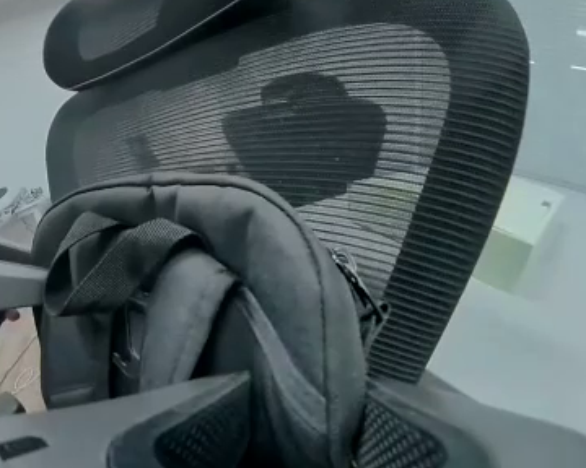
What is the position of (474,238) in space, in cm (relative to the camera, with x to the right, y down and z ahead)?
(8.6, 0.0, 10.0)

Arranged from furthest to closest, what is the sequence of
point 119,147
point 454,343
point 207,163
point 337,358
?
point 119,147, point 207,163, point 454,343, point 337,358

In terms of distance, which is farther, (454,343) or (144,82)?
(144,82)

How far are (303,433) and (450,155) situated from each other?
0.451 ft

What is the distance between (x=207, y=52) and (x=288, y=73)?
0.246ft

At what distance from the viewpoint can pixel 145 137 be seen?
0.21 m

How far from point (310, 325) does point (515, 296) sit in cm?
19.9

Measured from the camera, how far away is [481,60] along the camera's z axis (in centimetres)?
8.8

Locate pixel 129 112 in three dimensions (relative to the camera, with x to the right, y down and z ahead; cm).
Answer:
(-16.2, -12.4, 20.9)

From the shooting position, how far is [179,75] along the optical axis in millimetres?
177

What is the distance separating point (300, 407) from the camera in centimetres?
7.9

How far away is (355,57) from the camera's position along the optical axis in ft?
0.41

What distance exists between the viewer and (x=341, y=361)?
84 millimetres

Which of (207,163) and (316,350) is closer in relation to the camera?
(316,350)

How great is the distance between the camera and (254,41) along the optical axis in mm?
147

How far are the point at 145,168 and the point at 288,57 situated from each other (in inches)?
6.33

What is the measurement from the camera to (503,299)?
0.16 m

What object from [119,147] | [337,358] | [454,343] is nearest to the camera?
[337,358]

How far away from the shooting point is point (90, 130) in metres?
0.24

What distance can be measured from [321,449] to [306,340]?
0.04 meters

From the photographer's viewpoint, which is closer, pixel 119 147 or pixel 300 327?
pixel 300 327

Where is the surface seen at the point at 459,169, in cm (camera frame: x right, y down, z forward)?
(7.8, -3.2, 10.1)

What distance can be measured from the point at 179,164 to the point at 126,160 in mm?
83
